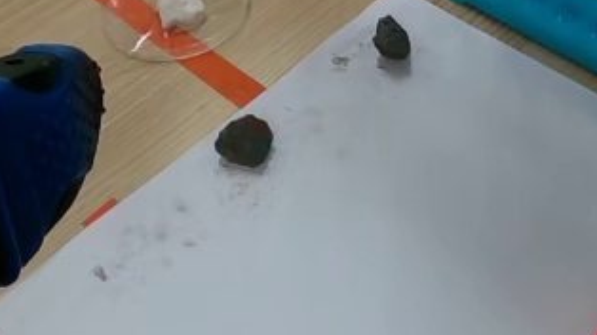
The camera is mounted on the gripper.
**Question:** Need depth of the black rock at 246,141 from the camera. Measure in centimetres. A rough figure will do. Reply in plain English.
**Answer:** 38 cm or so.

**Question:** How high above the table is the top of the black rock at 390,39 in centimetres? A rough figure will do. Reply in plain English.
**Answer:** Its top is 2 cm up.

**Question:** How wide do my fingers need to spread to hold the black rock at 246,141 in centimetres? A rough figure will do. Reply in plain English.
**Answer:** 3 cm or so.

